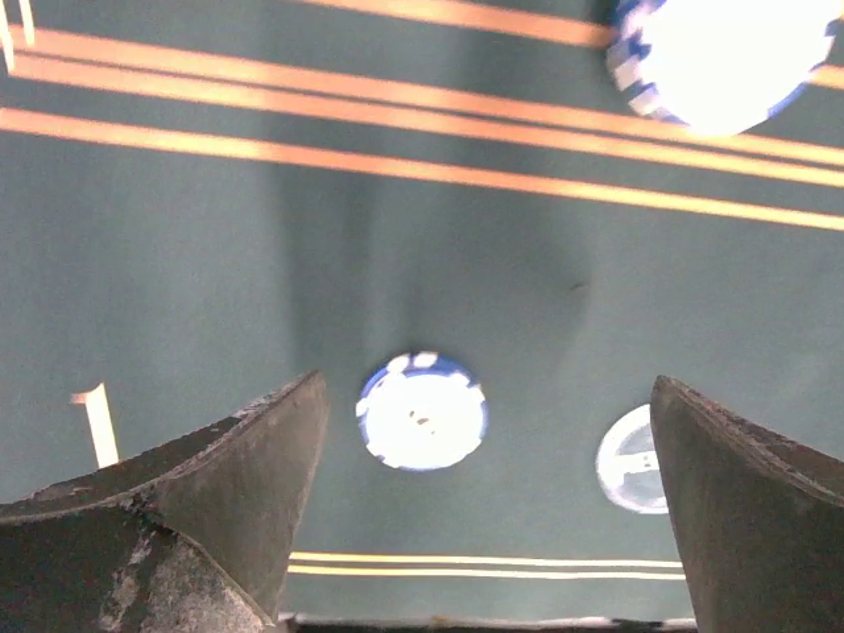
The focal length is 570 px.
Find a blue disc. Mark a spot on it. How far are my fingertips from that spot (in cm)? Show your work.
Where the fingertips would meet: pixel (487, 388), depth ≈ 14.9 cm
Blue disc: pixel (422, 401), depth ≈ 17.6 cm
Ahead = object depth − fingertip depth = 17.6 − 14.9 = 2.7 cm
Right of the fingertips ≈ -2.0 cm
Down from the fingertips ≈ 0.7 cm
Straight-line distance = √(ahead² + right² + down²) = √(2.7² + (-2.0)² + 0.7²) = 3.4 cm
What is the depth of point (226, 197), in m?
0.156
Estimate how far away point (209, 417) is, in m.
0.186
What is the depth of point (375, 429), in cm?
18.0
